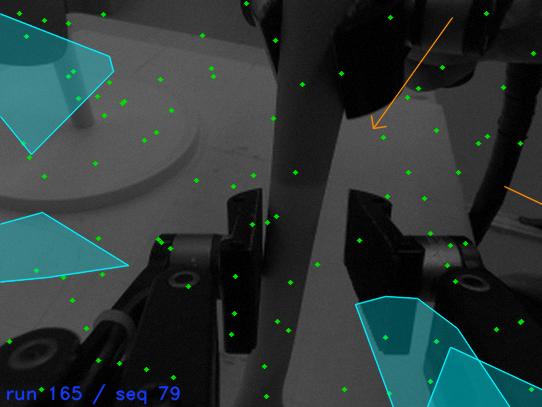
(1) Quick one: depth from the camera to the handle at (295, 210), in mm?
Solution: about 88 mm
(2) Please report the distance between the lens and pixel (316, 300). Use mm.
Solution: about 242 mm
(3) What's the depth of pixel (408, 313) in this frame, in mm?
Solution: about 78 mm
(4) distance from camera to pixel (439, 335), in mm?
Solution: about 74 mm
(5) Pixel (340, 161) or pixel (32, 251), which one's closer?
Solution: pixel (32, 251)
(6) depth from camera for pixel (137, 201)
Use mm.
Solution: about 287 mm
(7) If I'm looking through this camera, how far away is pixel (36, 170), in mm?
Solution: about 284 mm
